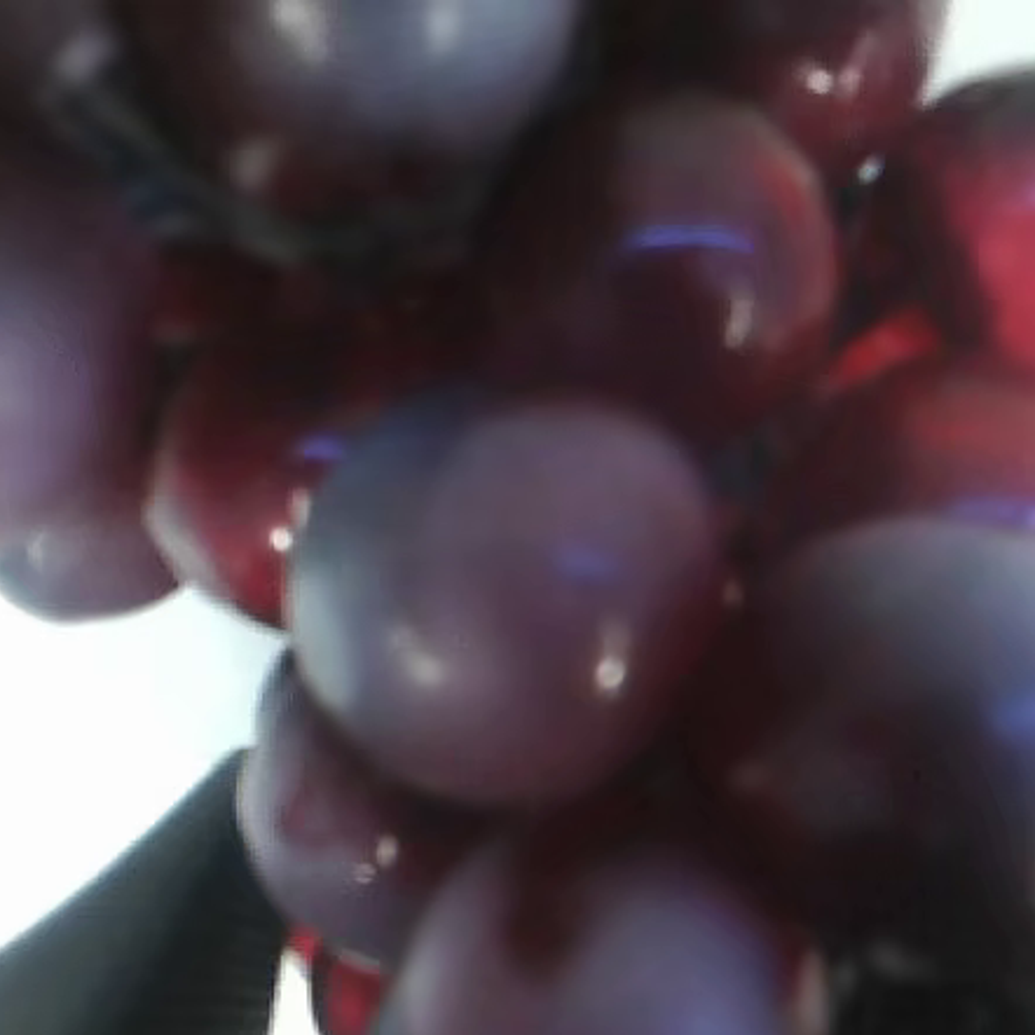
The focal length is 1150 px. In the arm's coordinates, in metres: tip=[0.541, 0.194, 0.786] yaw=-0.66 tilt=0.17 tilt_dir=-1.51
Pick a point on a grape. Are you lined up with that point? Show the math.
Grape: pixel (661, 247)
Spot straight below the gripper: (532, 710)
Offset right in the picture ≈ 0.003 m
Offset up in the picture ≈ 0.066 m
Picture right, in the arm's axes = (cos(yaw), sin(yaw)) = (cos(-0.66), sin(-0.66)) = (0.790, -0.613)
Picture up, in the arm's axes = (-sin(yaw), cos(yaw)) = (0.613, 0.790)
Move = offset right * picture right + offset up * picture up = 0.003 * (0.790, -0.613) + 0.066 * (0.613, 0.790) = (0.043, 0.050) m
New position = tip + move = (0.541, 0.194) + (0.043, 0.050) = (0.584, 0.244) m
Length of the move = sqrt(0.043^2 + 0.050^2) = 0.066 m
Lined up (within 0.02 m)? 0.066 >= 0.02, so no
